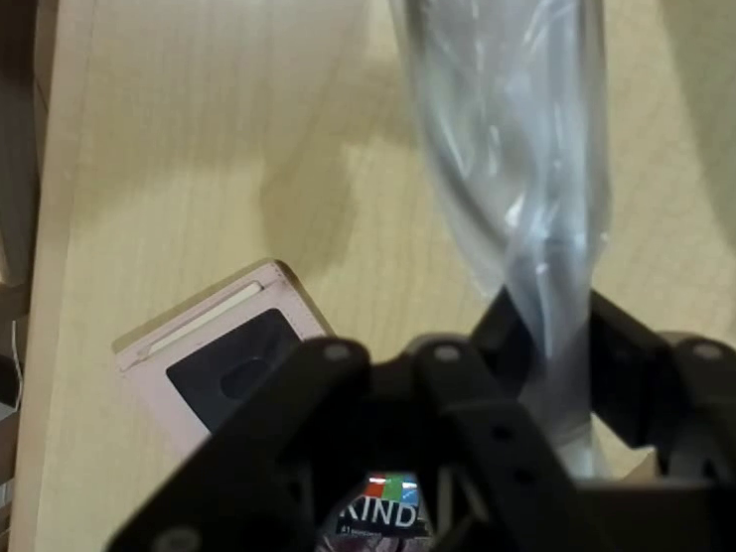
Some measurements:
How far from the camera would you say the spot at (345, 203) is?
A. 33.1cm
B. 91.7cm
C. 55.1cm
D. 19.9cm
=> A.
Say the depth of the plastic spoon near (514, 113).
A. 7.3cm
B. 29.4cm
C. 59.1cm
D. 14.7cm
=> D.
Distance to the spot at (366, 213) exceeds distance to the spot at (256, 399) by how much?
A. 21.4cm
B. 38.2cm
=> A.
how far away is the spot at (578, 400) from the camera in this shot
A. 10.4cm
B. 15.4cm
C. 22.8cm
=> B.
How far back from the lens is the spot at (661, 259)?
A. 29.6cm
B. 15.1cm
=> A.
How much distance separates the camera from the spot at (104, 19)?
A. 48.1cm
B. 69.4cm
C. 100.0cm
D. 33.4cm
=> D.
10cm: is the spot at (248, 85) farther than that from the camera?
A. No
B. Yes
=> B.
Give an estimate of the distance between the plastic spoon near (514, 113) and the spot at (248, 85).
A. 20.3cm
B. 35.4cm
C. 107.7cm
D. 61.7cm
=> A.
